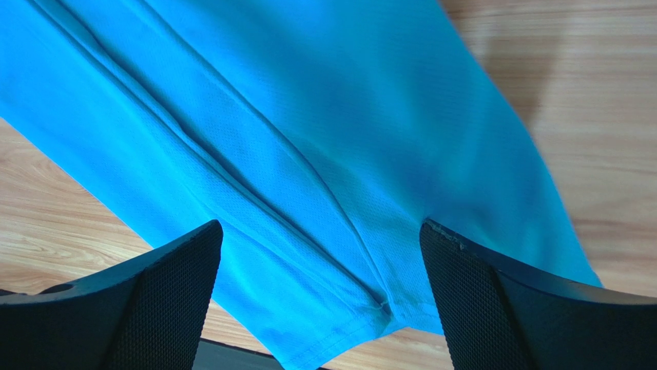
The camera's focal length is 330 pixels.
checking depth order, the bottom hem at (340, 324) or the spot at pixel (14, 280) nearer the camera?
the bottom hem at (340, 324)
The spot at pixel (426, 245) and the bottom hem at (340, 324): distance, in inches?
4.3 inches
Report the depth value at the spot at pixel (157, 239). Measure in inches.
9.0 inches
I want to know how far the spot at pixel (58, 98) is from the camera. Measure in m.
0.193 meters
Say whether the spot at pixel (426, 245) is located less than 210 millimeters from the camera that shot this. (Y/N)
Y
